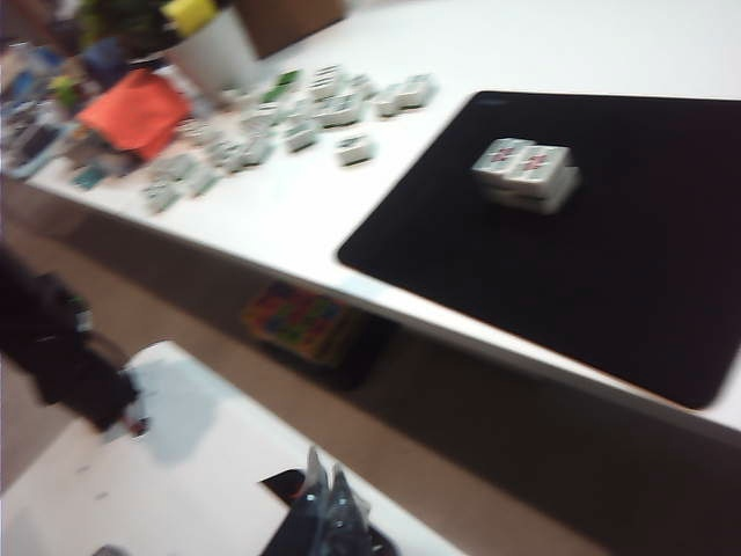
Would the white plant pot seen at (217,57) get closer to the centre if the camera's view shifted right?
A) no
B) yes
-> A)
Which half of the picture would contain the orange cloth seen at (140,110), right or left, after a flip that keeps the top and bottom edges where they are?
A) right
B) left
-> A)
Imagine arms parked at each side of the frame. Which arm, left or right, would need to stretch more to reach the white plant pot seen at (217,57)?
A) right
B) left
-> A)
